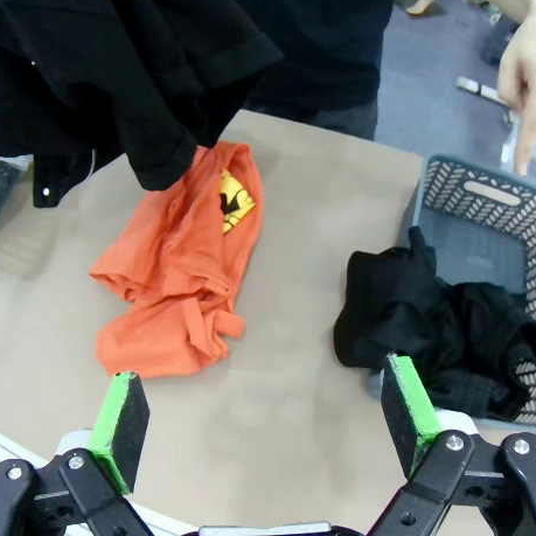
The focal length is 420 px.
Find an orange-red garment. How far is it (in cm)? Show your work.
Location: (173, 262)
Edges: (109, 247), (244, 271)
Size in the image = sqrt((244 - 109)^2 + (271 - 247)^2) = 137 px
Real size ≈ 17.6 cm
Depth = focal length * real size / size in the image = 420 * 17.6 / 137 = 54.0 cm
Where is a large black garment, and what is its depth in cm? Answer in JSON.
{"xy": [466, 334], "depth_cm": 47.1}
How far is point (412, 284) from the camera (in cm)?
41.4
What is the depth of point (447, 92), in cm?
182.7
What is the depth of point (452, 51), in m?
1.942
